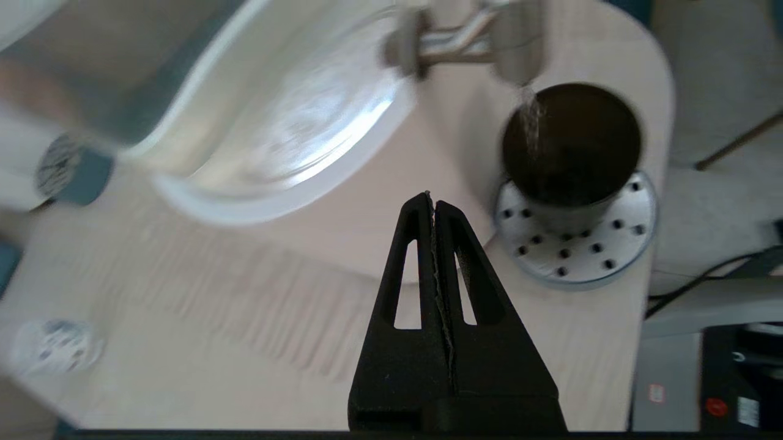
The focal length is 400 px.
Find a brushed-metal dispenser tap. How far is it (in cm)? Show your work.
Position in the image: (498, 38)
Endpoints: (385, 43), (542, 43)
Span in pixels = 542 - 385 = 157 px
Real span ≈ 6.6 cm
Distance = focal length × real span / span in pixels = 400 × 6.6 / 157 = 16.8 cm
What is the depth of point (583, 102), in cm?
23.0
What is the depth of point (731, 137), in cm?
93.0
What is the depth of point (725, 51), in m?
0.98
